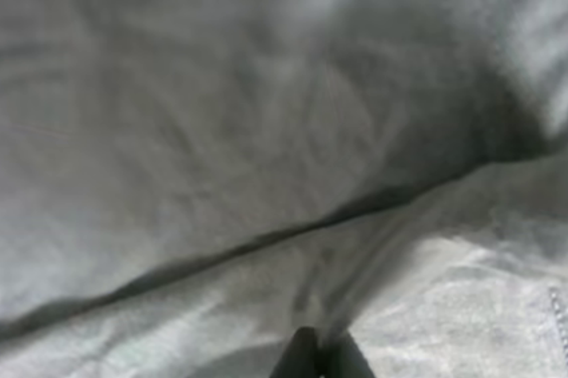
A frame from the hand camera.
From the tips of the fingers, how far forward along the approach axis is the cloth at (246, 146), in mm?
Something like 19 mm.
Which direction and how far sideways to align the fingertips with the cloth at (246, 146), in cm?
1.6 cm to the left or so.
